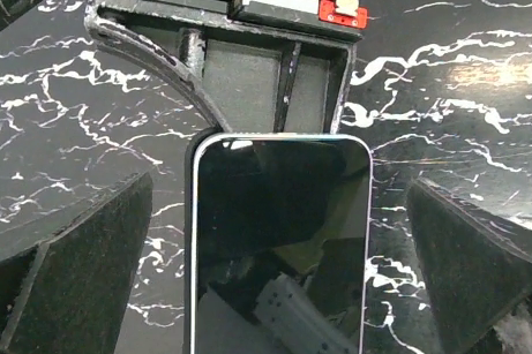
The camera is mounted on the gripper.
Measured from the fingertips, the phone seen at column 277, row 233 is 0.030 meters away.
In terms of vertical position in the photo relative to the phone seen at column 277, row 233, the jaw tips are further up.
